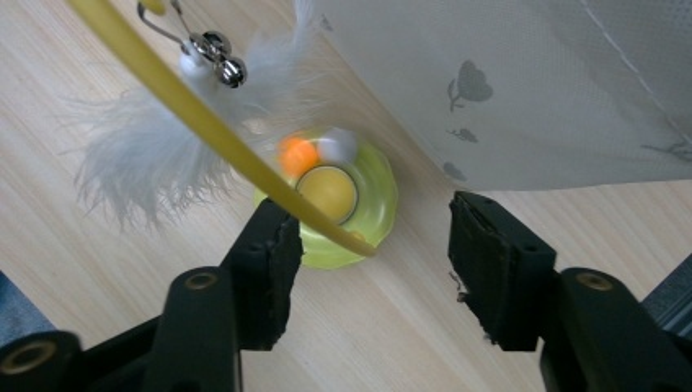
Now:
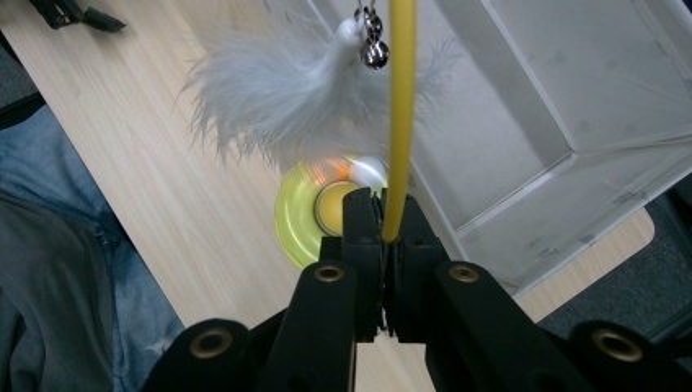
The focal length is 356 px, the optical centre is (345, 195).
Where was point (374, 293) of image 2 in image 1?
on the gripper
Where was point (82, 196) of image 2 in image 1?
out of view
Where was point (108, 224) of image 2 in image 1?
out of view
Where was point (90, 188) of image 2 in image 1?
out of view
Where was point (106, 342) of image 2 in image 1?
out of view
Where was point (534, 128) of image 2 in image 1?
out of view
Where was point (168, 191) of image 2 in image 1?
[22, 145]
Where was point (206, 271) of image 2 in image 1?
[115, 271]
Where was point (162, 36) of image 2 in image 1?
out of view
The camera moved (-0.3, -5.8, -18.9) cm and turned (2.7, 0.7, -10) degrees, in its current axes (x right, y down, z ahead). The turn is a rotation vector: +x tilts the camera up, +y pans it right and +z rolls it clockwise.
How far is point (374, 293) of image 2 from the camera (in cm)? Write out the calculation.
In image 1: it moves with the camera, so can't triangulate
Estimated depth ≈ 8.4 cm
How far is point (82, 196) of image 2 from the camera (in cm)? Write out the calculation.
In image 1: out of view, so can't triangulate
Estimated depth ≈ 45.9 cm
